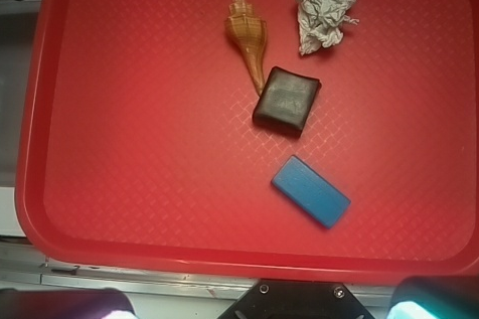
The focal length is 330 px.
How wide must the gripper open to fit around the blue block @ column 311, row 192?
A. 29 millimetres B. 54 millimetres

A. 29 millimetres

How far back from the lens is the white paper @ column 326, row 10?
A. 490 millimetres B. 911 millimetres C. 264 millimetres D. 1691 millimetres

C. 264 millimetres

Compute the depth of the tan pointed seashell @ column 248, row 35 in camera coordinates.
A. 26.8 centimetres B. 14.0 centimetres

A. 26.8 centimetres

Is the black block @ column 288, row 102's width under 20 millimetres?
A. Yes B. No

B. No

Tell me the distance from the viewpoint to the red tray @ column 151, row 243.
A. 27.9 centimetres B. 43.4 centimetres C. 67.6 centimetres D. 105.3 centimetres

A. 27.9 centimetres

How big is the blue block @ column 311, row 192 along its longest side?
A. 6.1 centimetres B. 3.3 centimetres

A. 6.1 centimetres

